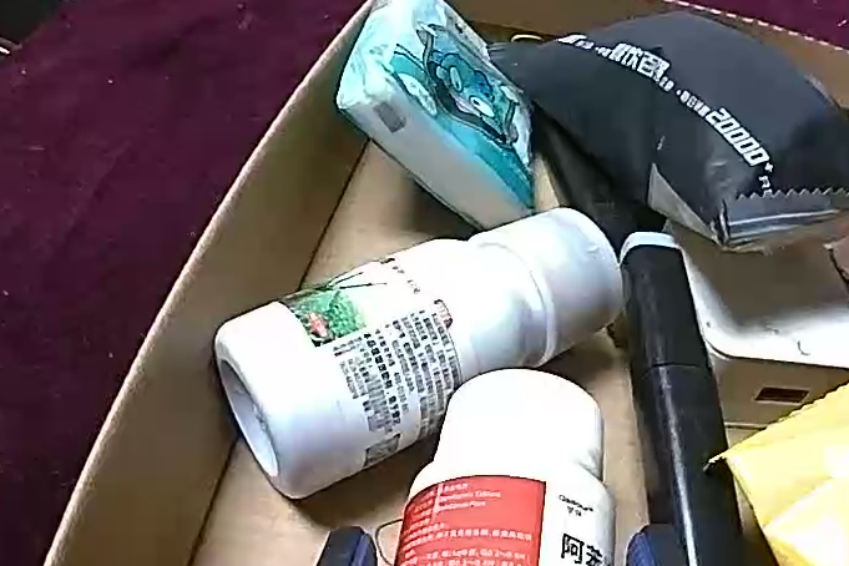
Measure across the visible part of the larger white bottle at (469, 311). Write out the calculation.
Physical size ~ 8.4 cm
Opposite edges: (236, 425), (610, 243)
Size in pixels = sqrt((610 - 236)**2 + (425 - 243)**2) = 416 px
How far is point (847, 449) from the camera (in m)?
0.121
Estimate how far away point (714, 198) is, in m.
0.144
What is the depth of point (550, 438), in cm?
11.9
